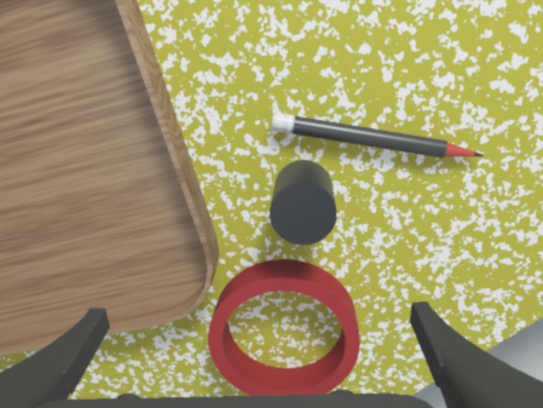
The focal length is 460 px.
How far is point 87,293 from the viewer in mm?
300

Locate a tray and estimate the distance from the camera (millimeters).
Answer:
(38, 156), 270 millimeters

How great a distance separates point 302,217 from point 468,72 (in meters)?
0.115

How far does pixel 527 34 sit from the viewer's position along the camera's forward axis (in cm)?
23.4

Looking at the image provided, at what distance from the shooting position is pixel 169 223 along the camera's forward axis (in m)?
0.279

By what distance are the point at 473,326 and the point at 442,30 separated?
0.182 metres

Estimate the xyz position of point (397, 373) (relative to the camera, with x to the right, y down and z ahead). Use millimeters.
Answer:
(87, 118, 310)

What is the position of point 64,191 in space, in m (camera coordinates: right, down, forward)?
(-0.121, -0.006, 0.276)

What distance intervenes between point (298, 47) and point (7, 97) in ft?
0.519

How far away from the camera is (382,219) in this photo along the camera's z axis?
27.2 cm

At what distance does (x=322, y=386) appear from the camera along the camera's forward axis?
0.288 m

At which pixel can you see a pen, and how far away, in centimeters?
(368,137), 24.7 centimeters

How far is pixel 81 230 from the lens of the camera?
0.933 feet

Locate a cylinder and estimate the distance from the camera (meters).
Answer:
(302, 204), 0.228 meters

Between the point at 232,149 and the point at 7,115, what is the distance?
0.406 feet

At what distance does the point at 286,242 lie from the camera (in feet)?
0.923

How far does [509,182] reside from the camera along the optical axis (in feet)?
0.850
